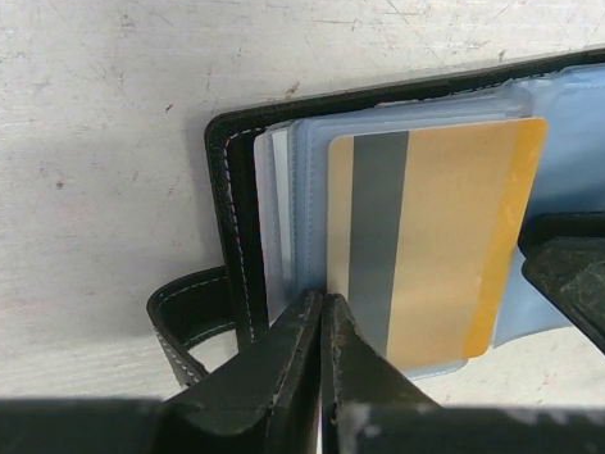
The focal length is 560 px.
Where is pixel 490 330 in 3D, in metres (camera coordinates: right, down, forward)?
(0.060, 0.033, 0.173)

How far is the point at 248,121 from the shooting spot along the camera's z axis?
12.1 cm

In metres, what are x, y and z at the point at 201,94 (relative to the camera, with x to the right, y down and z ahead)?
(-0.021, -0.027, 0.117)

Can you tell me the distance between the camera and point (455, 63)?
132 millimetres

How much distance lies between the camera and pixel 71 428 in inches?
1.28

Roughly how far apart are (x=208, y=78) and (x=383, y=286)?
72 millimetres

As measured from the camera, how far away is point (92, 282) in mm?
133

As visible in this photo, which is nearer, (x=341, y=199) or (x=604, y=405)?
(x=341, y=199)

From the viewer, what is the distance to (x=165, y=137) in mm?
119

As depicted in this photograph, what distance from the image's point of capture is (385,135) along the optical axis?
12.5 centimetres

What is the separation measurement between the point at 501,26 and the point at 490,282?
0.235ft

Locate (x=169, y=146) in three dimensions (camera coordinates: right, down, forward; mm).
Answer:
(-28, -17, 121)

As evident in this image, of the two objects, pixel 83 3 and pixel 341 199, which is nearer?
pixel 83 3

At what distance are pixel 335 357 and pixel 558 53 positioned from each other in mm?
102

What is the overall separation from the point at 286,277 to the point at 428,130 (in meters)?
0.051

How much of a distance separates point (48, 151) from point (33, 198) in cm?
1.1

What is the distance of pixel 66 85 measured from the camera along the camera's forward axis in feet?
0.352

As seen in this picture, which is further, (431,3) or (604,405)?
(604,405)

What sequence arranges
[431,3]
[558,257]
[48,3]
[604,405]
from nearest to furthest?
[48,3] → [431,3] → [558,257] → [604,405]

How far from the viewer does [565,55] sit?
0.142 m

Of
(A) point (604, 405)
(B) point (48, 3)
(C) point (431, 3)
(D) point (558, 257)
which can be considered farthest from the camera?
(A) point (604, 405)

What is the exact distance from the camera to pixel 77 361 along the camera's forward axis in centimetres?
14.4
